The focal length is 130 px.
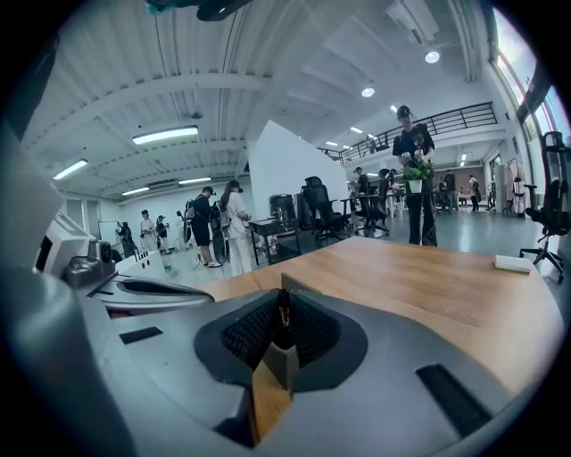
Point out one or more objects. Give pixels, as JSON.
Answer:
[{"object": "pen", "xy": [282, 315]}]

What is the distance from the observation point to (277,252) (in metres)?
1.923

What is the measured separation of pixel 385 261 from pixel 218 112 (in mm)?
2860

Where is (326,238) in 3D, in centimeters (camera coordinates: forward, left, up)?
(222.7, -67.4, -22.4)

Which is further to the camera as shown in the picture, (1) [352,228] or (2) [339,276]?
(1) [352,228]

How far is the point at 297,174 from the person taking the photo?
3.629 m

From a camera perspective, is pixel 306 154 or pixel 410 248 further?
pixel 306 154

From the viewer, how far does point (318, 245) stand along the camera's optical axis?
7.124 ft

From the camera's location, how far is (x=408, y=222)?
99.73 inches

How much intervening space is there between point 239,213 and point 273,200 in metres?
1.464

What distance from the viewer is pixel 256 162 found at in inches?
114.74

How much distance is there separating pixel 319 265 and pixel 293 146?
3.945 m

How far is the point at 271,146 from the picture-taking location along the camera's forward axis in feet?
10.466

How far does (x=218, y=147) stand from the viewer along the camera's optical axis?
2668 millimetres

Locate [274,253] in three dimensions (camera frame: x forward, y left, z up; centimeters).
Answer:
(185.1, 16.8, -39.7)

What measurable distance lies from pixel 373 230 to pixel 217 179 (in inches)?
195.06

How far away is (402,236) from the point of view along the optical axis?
6.008 ft
